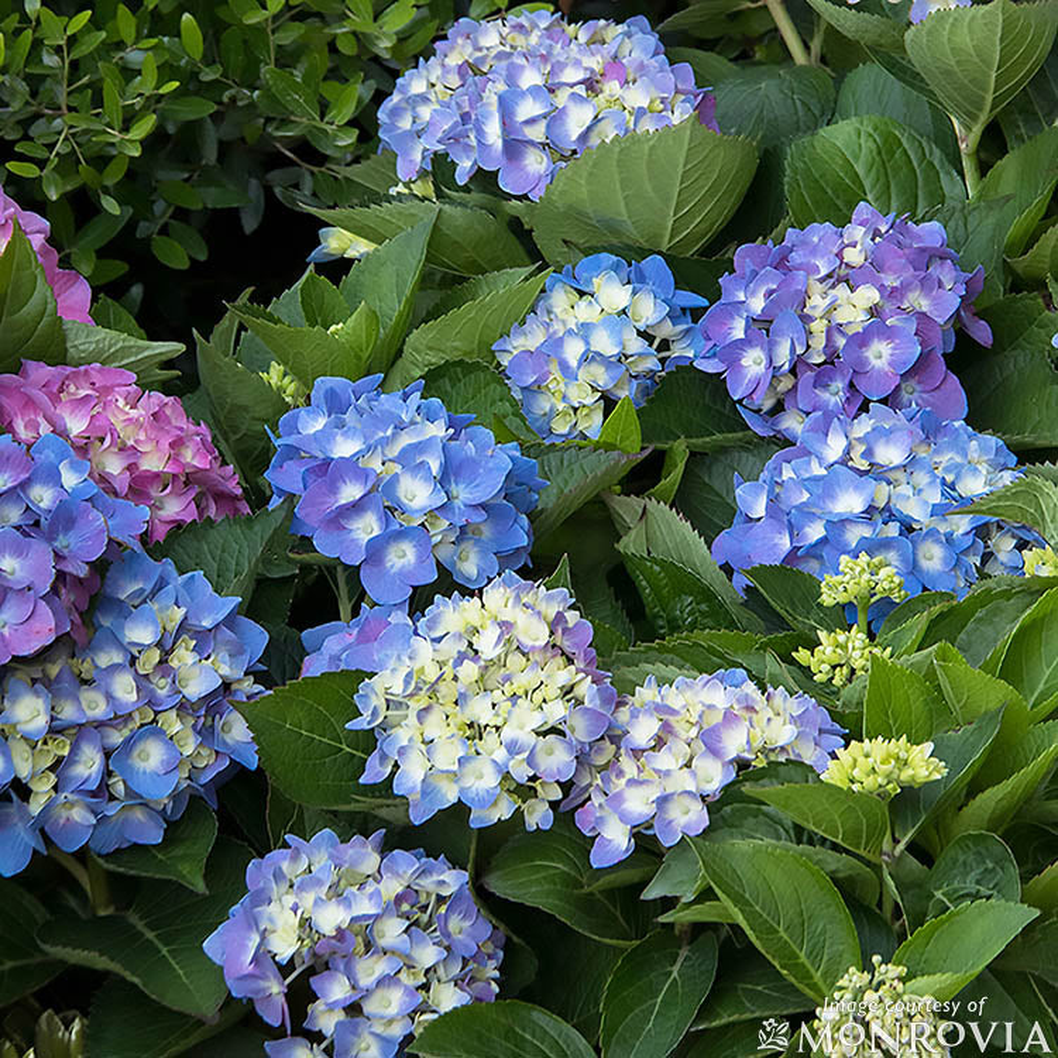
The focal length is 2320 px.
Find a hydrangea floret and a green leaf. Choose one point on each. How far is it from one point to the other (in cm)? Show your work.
Hydrangea floret: at (533, 96), depth ≈ 118.3 cm
Green leaf: at (646, 191), depth ≈ 117.3 cm
Offset across the image ≈ 7.6 cm
Depth offset = 118.3 - 117.3 = 1.0 cm
Total distance = √(offset across the image² + depth offset²) = √(7.6² + 1.0²) = 7.7 cm
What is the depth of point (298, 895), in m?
0.900
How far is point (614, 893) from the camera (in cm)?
94.6
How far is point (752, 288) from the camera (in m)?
1.096
